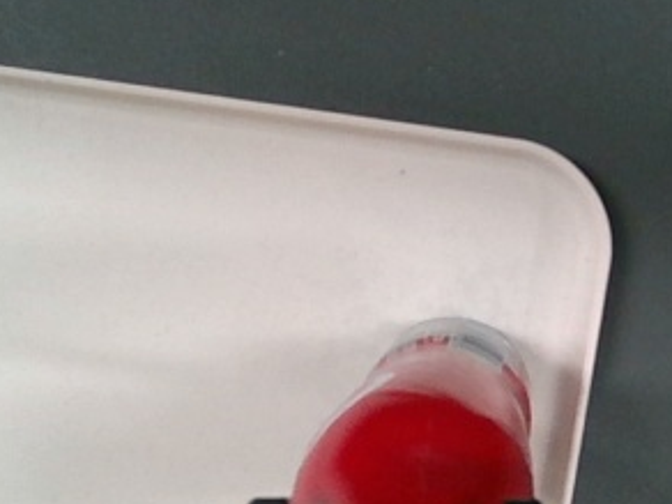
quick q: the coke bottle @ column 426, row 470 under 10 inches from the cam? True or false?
True

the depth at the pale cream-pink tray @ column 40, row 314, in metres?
0.322

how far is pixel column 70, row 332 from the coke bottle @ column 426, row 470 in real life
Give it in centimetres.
19.2

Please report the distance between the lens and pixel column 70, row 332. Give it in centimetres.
32.0

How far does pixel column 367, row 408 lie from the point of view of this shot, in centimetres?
18.4

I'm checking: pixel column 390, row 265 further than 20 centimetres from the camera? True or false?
True

